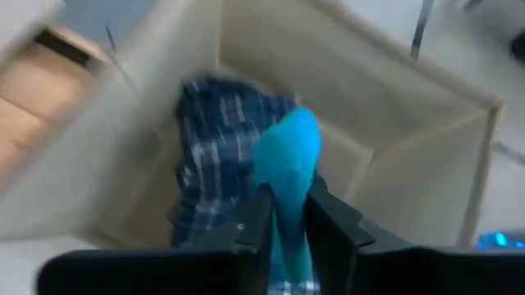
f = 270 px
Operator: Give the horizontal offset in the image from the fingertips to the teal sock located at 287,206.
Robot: left 0.003 m
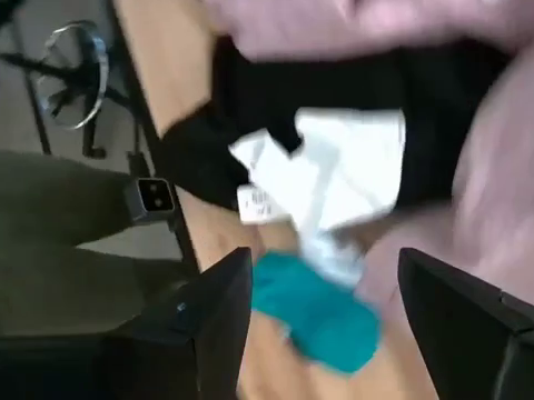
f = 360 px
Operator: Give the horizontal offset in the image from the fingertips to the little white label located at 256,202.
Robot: left 0.051 m
